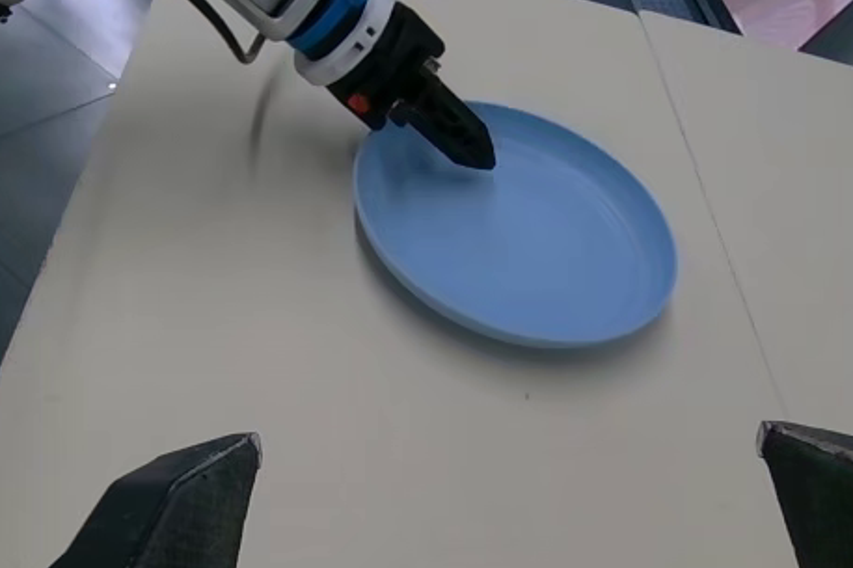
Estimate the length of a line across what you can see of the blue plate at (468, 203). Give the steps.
Actual size: about 18.5 cm
Edge pixels: (360, 149), (665, 302)
Size in the image = sqrt((665 - 360)^2 + (302 - 149)^2) = 341 px
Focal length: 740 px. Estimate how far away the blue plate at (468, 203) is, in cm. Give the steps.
Depth = focal length * actual size / size in the image = 740 * 18.5 / 341 = 40.1 cm
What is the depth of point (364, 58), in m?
0.364
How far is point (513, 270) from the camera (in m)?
0.401
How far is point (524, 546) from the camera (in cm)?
31.2
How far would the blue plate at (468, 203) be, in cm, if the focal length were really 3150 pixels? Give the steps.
Depth = focal length * actual size / size in the image = 3150 * 18.5 / 341 = 170.9 cm
